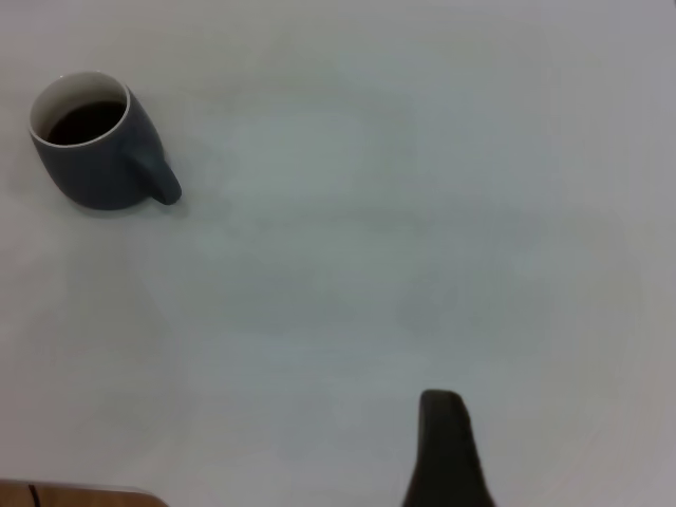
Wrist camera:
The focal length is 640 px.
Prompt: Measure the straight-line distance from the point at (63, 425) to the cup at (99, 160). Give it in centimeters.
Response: Best guess: 19.8 centimeters.

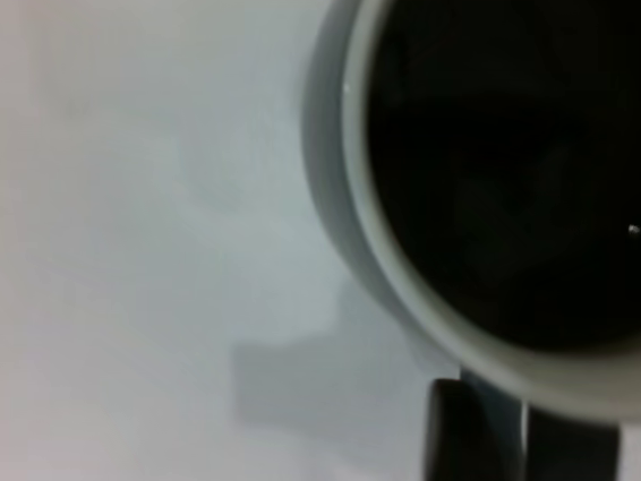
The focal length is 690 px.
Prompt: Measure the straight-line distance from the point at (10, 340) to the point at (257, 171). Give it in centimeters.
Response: Best guess: 8.2 centimeters.

